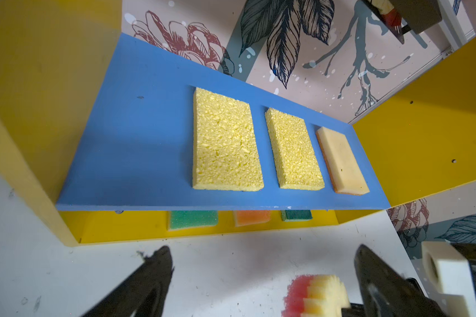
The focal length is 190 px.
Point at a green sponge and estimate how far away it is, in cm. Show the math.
Position in the image: (183, 219)
Endpoints: (168, 221), (217, 216)
Size in the image = √((217 - 168)² + (221 - 216)²) = 49 px
True size ≈ 7.0 cm
Depth = focal length · true size / size in the image = 190 · 7.0 / 49 = 27.1 cm
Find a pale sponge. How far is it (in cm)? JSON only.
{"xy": [227, 168], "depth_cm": 19.9}
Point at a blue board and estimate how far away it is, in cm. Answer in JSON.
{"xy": [131, 167], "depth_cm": 16.4}
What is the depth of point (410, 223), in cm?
66.9
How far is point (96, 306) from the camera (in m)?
0.061
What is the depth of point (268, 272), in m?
0.331
